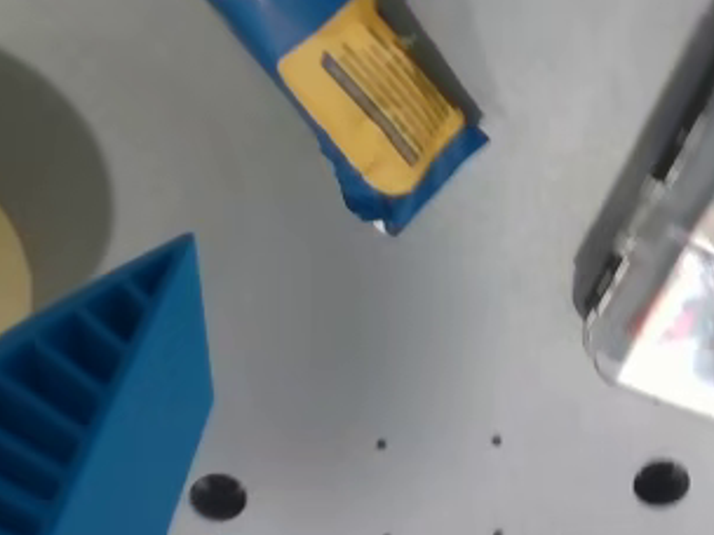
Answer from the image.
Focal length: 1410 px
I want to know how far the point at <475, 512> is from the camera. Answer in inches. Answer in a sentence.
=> The range from the camera to the point at <475, 512> is 17.9 in.
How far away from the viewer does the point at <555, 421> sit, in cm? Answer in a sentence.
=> In camera coordinates, the point at <555, 421> has a depth of 43.7 cm.
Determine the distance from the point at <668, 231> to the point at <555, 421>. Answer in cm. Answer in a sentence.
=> distance from the point at <668, 231> to the point at <555, 421> is roughly 7.9 cm
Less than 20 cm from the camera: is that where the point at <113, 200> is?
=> no
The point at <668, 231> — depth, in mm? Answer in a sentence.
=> Looking through the camera, the point at <668, 231> is about 389 mm away.
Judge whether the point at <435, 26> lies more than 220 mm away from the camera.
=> yes
